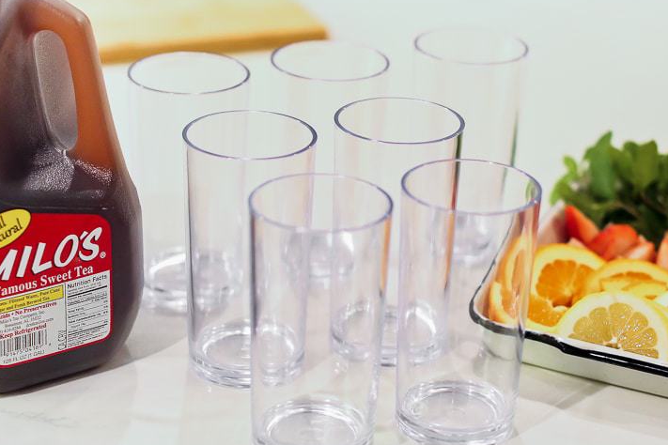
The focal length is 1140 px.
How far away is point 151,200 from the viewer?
102 centimetres

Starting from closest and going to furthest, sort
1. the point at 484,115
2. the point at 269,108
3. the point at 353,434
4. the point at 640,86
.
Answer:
the point at 353,434 → the point at 484,115 → the point at 269,108 → the point at 640,86

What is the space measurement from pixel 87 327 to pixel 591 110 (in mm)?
822

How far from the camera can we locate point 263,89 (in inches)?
55.3

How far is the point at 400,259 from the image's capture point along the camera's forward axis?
81 centimetres

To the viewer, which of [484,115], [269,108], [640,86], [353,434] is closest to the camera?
[353,434]

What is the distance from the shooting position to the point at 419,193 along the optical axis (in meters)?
0.82

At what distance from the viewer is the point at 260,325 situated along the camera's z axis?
2.59ft

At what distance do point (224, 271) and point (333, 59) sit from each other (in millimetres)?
233

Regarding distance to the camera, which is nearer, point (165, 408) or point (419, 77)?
point (165, 408)

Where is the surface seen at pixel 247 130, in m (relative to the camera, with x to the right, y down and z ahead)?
(-0.07, -0.07, 0.92)

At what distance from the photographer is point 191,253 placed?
0.89 m

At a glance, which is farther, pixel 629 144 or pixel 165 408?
pixel 629 144

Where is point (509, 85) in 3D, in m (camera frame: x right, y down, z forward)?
(0.17, -0.13, 1.07)

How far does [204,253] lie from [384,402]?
7.5 inches

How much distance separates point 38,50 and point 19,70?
5 centimetres

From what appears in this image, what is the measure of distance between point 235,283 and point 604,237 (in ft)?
1.18

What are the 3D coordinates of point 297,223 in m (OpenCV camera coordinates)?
(-0.03, 0.00, 0.82)

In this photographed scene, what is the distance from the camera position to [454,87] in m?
1.08

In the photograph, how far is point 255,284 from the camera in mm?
776

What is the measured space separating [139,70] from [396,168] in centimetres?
25

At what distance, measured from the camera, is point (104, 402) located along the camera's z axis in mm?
873

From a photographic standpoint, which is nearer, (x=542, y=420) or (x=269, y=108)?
(x=542, y=420)
